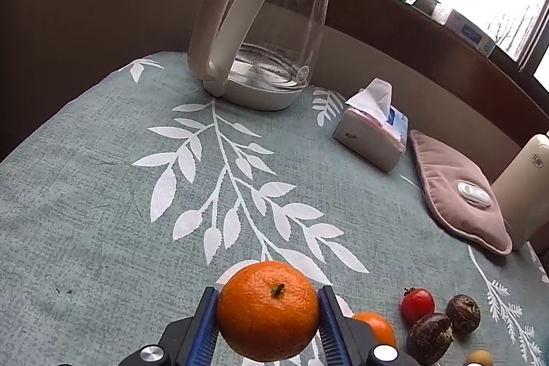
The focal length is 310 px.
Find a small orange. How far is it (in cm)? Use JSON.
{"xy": [267, 309], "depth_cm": 10.1}
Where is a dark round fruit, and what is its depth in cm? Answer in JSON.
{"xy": [462, 311], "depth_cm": 23.2}
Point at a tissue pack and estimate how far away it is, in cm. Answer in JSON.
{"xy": [370, 127], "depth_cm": 36.1}
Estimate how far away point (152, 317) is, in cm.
16.1
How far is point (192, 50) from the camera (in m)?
0.28
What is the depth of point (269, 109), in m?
0.38
